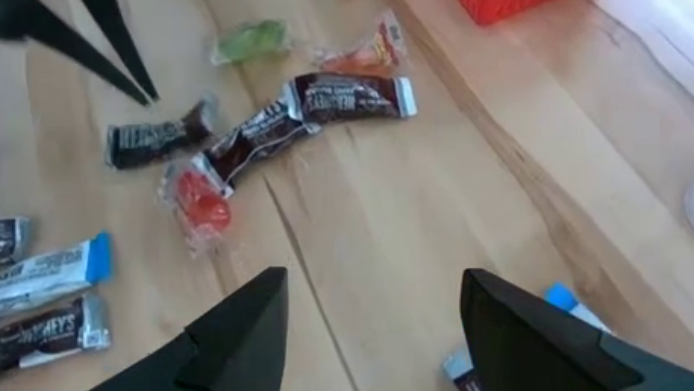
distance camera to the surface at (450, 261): 243mm
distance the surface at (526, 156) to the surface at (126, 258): 226mm
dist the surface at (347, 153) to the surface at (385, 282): 79mm
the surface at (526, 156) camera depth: 263mm
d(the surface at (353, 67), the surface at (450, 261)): 129mm
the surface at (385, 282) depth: 243mm
